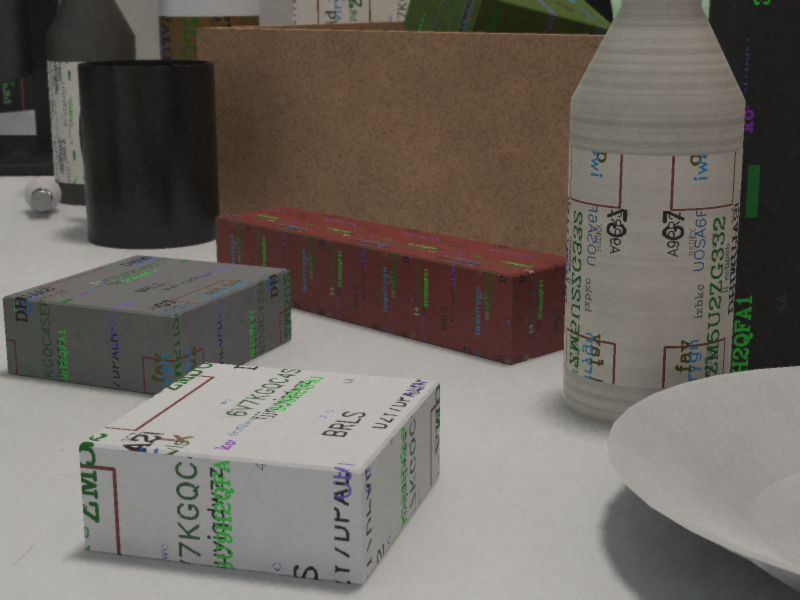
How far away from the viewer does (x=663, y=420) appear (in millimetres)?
380

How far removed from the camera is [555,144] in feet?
2.23

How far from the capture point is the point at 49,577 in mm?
325

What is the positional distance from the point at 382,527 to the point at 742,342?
20.7cm

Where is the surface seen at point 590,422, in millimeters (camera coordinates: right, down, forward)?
(65, 42, 440)

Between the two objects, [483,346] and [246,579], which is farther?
[483,346]

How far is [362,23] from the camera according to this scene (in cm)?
93.2

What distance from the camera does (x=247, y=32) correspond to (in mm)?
796

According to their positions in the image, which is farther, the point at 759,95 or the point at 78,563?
the point at 759,95

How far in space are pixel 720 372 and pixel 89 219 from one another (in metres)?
0.43

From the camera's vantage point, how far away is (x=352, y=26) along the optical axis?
36.35 inches

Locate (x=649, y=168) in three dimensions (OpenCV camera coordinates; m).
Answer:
(0.079, -0.042, 0.411)

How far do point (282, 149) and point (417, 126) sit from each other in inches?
4.11

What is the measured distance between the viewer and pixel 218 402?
36.4 centimetres

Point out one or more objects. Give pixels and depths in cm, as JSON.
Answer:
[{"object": "box", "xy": [264, 471], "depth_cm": 31.9}]

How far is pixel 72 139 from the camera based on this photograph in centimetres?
87.9

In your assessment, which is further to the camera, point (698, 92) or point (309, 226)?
point (309, 226)

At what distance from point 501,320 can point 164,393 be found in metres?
0.17
